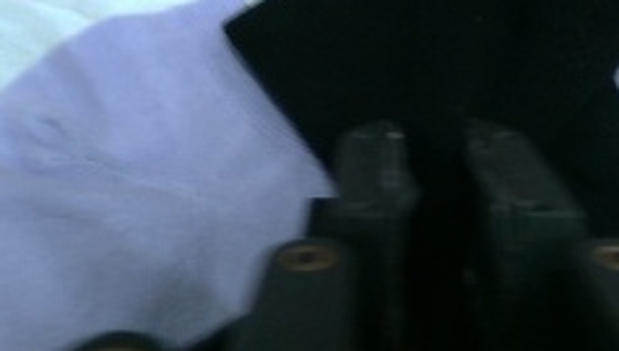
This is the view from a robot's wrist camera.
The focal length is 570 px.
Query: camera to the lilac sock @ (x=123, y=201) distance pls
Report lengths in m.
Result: Roughly 0.122 m.
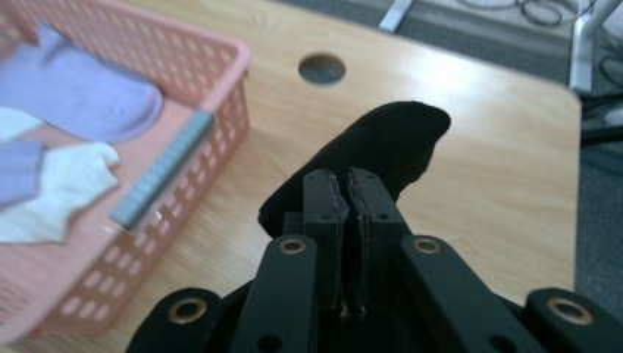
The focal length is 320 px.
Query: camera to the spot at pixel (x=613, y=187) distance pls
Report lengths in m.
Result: Roughly 0.961 m.
